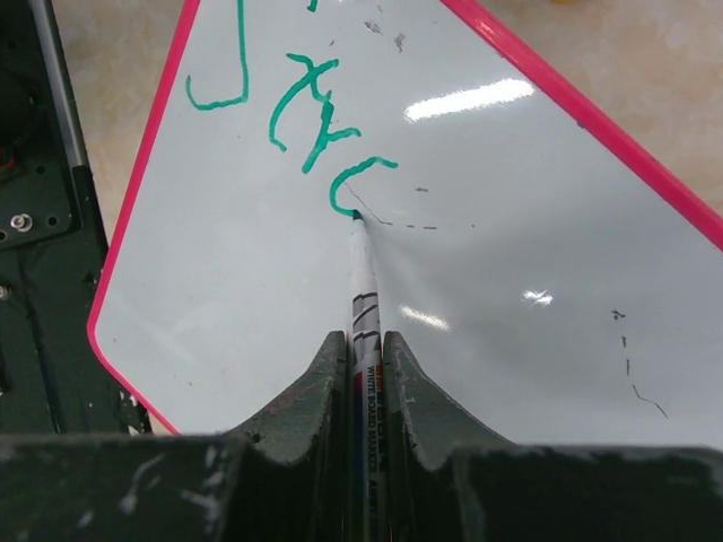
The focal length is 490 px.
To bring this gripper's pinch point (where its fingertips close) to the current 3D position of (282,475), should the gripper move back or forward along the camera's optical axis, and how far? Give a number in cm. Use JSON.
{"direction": "back", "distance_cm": 10.8}

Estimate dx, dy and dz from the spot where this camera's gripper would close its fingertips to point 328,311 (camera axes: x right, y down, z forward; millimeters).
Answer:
(-17, -4, 60)

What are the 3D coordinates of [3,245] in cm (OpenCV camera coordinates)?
(-26.2, -1.9, 36.7)

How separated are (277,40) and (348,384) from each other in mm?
129

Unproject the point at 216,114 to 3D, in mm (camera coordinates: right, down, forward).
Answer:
(-57, -62, 197)

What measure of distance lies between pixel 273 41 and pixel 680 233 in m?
0.145

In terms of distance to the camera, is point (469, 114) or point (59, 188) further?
point (59, 188)

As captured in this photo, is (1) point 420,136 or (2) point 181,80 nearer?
(1) point 420,136

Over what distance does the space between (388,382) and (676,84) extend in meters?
0.366

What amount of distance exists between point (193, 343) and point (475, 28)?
0.209 metres

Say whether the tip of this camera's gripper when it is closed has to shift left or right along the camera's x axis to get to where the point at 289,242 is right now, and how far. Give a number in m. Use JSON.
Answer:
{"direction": "left", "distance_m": 0.032}

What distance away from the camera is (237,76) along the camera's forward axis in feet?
0.605

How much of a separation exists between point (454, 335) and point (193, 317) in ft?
0.469

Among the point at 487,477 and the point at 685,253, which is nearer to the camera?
the point at 487,477

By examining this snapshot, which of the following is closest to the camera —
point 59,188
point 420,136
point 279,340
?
point 420,136

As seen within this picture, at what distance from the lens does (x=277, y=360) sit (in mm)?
237

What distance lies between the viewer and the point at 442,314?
183mm

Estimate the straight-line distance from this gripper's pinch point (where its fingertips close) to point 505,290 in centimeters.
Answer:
5.3

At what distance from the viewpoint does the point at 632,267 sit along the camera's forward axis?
0.144m

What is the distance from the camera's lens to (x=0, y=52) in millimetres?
377

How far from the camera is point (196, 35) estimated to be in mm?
186

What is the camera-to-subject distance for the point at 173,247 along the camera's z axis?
242 millimetres

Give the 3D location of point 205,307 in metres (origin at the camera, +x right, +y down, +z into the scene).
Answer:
(-0.079, 0.019, 0.249)

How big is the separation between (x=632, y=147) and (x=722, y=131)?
0.940ft

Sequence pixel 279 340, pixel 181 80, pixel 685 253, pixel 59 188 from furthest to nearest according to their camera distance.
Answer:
pixel 59 188 → pixel 279 340 → pixel 181 80 → pixel 685 253

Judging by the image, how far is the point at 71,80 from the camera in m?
0.384

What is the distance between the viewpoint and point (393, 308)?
0.193 metres
